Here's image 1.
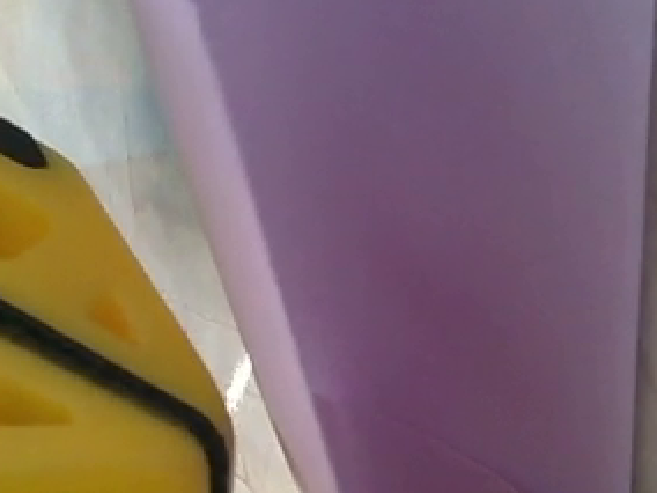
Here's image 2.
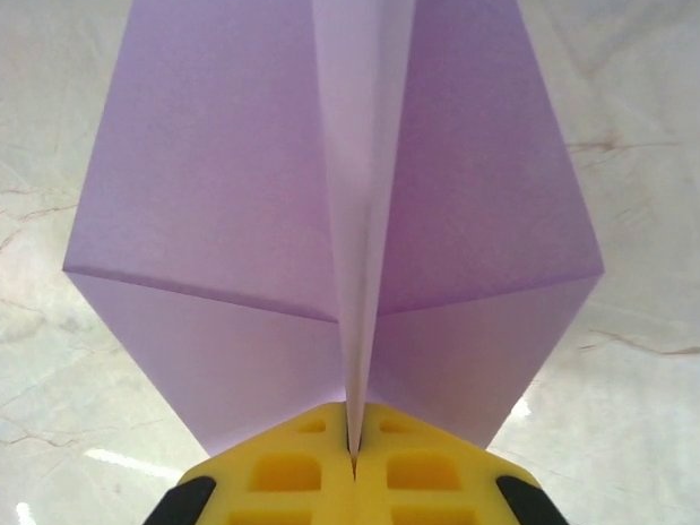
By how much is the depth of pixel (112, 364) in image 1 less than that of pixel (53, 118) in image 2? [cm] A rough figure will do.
6
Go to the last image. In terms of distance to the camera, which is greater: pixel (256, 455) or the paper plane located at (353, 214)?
paper plane located at (353, 214)
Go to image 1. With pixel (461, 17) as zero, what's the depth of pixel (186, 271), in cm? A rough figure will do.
6
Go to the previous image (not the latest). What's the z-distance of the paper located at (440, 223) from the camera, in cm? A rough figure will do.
8
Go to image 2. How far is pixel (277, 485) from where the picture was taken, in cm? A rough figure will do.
7
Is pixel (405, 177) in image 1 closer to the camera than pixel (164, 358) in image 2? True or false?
True.
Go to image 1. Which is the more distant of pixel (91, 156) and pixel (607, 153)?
pixel (91, 156)
